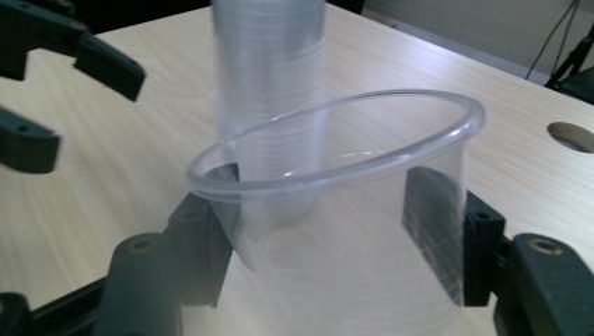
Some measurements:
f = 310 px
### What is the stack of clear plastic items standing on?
A light wooden table

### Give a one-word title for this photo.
Grasp

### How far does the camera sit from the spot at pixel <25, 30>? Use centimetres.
16.2

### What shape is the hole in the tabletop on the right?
The hole is round.

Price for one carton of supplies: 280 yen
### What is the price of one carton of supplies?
280 yen

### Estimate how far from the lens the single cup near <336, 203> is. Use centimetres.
6.2

